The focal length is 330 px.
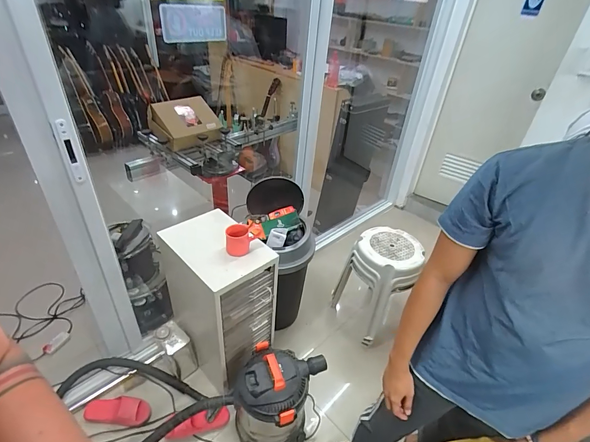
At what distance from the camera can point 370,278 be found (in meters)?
1.592

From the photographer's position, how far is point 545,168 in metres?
0.577

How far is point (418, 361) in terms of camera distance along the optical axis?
831 millimetres

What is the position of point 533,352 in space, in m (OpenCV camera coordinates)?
(0.446, 0.245, 0.614)

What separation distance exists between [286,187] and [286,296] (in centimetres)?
56.6

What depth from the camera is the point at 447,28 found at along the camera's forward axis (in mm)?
1954

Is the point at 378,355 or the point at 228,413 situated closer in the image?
the point at 228,413

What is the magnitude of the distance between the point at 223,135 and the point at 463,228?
1277 millimetres

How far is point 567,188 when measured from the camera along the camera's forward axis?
553 millimetres

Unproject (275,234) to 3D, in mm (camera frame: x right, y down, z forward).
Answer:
(-85, 60, 1419)

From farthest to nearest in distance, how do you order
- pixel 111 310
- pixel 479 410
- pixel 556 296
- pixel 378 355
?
pixel 378 355
pixel 111 310
pixel 479 410
pixel 556 296

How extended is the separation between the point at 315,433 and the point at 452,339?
859 mm

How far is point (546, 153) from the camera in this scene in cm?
57.9

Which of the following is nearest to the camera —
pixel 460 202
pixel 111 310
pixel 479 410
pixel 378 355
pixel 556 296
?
pixel 556 296

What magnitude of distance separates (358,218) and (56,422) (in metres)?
2.508

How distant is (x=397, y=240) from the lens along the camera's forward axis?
1.628 metres

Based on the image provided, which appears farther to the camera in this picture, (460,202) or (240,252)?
(240,252)

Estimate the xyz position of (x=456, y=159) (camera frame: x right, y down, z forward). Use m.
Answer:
(1.211, -0.465, 2.465)

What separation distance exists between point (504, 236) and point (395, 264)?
0.891 metres

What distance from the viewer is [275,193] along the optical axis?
1.549m

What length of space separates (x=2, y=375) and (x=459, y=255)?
76.2cm

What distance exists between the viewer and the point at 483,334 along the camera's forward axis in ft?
2.310

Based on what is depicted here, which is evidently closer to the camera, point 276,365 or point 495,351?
point 495,351
